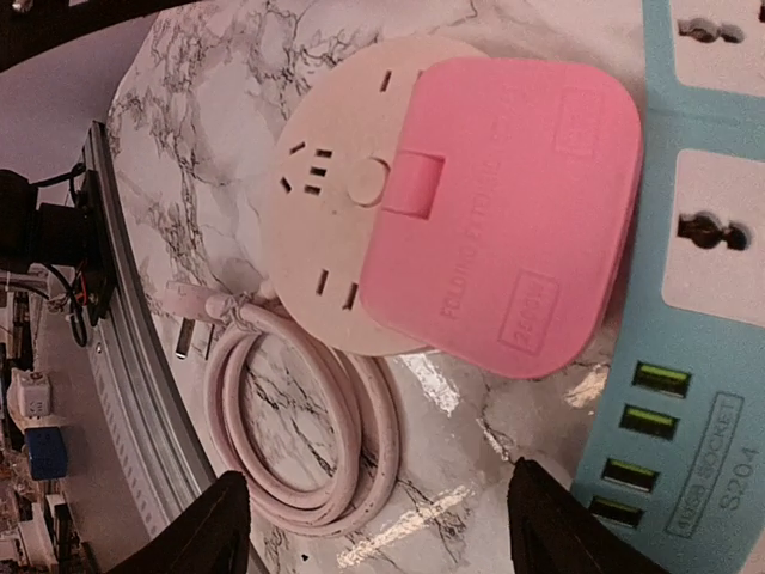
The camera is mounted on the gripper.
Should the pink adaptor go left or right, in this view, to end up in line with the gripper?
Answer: left
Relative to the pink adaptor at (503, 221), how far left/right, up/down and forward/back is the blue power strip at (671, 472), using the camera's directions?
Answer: right: 1.5 inches, down: 2.0 inches and back: 0.5 inches
